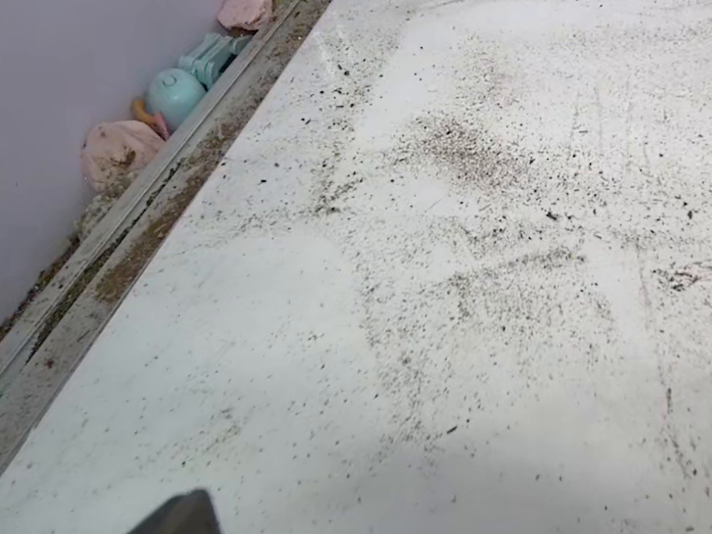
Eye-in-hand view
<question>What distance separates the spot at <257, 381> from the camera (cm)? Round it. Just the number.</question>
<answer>23</answer>
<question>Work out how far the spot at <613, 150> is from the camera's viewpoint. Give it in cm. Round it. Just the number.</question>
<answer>24</answer>
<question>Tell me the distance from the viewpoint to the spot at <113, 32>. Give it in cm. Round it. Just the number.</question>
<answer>37</answer>
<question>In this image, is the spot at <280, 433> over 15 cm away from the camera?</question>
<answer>Yes.</answer>
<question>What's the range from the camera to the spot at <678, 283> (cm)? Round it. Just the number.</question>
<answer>20</answer>
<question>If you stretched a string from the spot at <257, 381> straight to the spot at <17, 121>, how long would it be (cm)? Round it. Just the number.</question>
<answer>19</answer>
